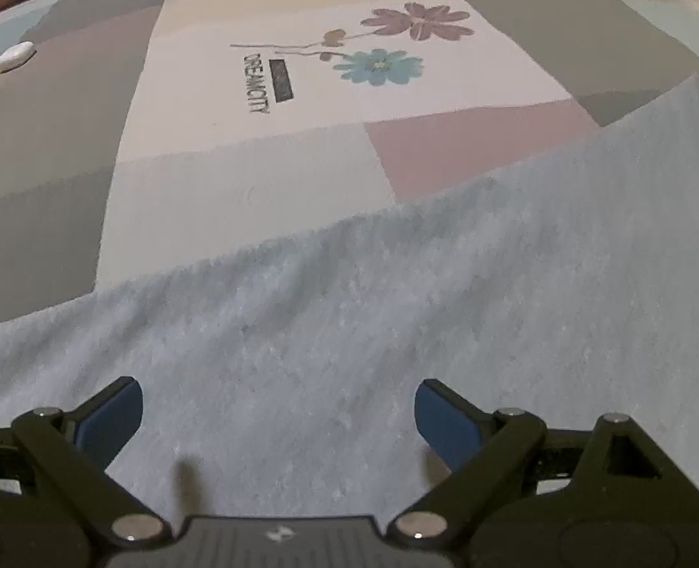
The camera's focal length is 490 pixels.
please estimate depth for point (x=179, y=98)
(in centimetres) 35.6
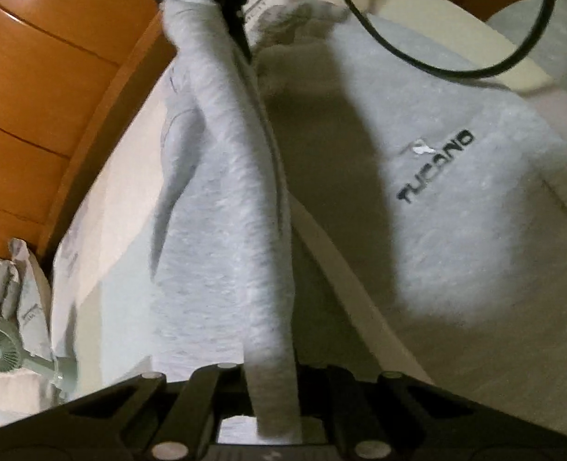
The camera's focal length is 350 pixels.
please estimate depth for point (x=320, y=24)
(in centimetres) 21.8
